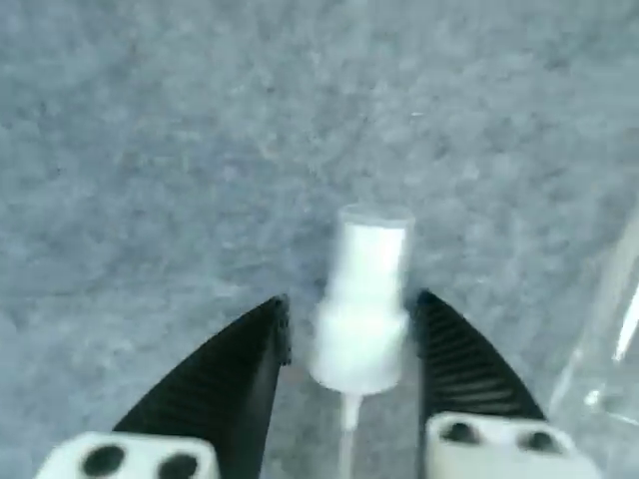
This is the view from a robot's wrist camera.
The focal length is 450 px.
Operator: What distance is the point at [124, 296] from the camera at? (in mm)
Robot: 112 millimetres.
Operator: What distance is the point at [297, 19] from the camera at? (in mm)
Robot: 87 millimetres.
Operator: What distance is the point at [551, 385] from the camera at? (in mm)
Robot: 116 millimetres.
